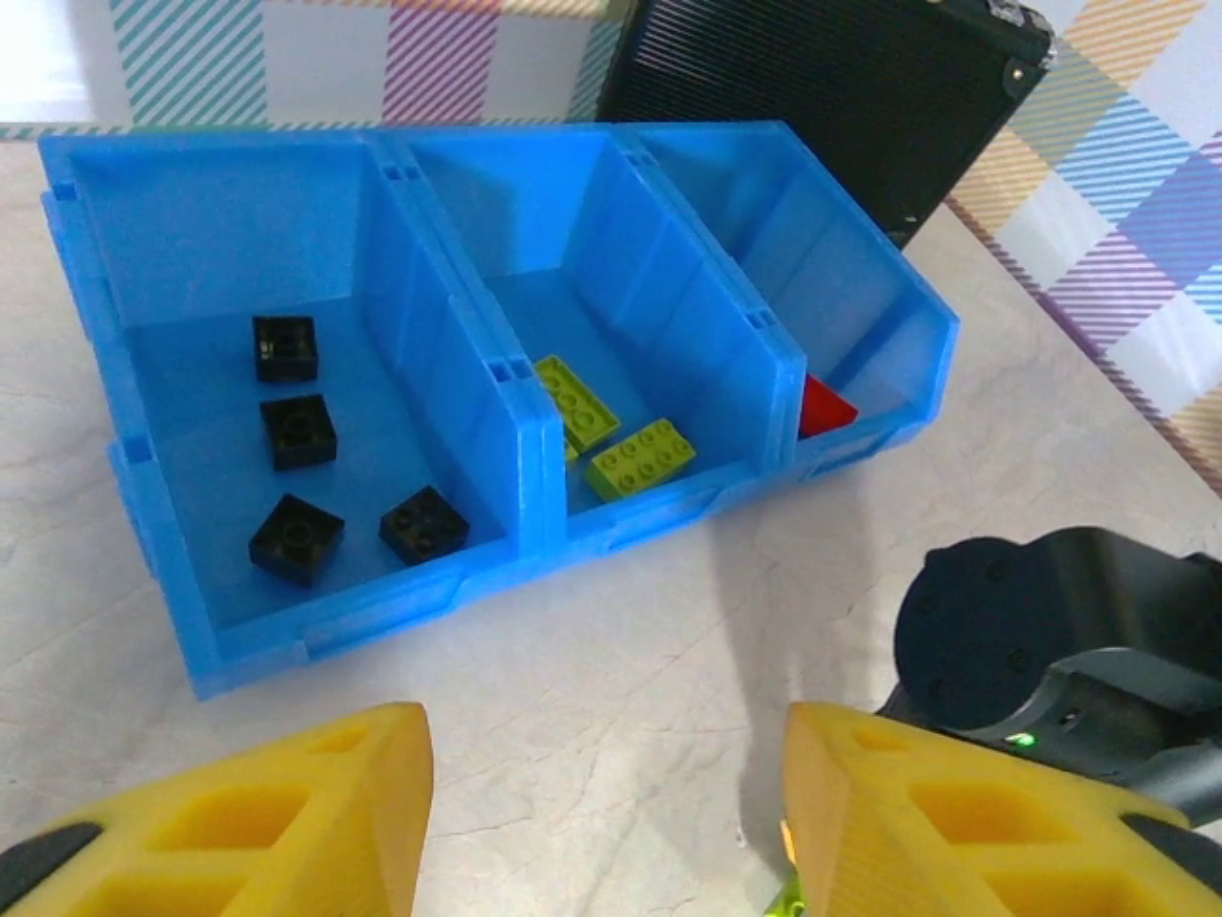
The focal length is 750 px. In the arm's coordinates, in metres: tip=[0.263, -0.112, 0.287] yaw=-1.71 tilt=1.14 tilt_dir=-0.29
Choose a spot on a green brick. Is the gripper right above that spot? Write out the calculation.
Green brick: pixel (652, 457)
Spot straight below the gripper: below the picture
Error right in the picture ≈ 0.109 m
Error up in the picture ≈ 0.247 m
Picture right, in the arm's axes = (cos(yaw), sin(yaw)) = (cos(-1.71), sin(-1.71)) = (-0.139, -0.990)
Picture up, in the arm's axes = (-sin(yaw), cos(yaw)) = (0.990, -0.139)
Move = error right × picture right + error up × picture up = 0.109 × (-0.139, -0.990) + 0.247 × (0.990, -0.139) = (0.229, -0.142) m
Target = tip + move = (0.263, -0.112) + (0.229, -0.142) = (0.492, -0.254) m
Distance to move = √(0.229² + (-0.142)²) = 0.269 m
Lined up (within 0.02 m)? 0.269 ≥ 0.02, so no
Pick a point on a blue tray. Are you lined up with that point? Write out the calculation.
Blue tray: pixel (694, 266)
Spot straight below the gripper: below the picture
Error right in the picture ≈ 0.106 m
Error up in the picture ≈ 0.321 m
Picture right, in the arm's axes = (cos(yaw), sin(yaw)) = (cos(-1.71), sin(-1.71)) = (-0.139, -0.990)
Picture up, in the arm's axes = (-sin(yaw), cos(yaw)) = (0.990, -0.139)
Move = error right × picture right + error up × picture up = 0.106 × (-0.139, -0.990) + 0.321 × (0.990, -0.139) = (0.303, -0.150) m
Target = tip + move = (0.263, -0.112) + (0.303, -0.150) = (0.566, -0.262) m
Distance to move = √(0.303² + (-0.150)²) = 0.338 m
Lined up (within 0.02 m)? 0.338 ≥ 0.02, so no
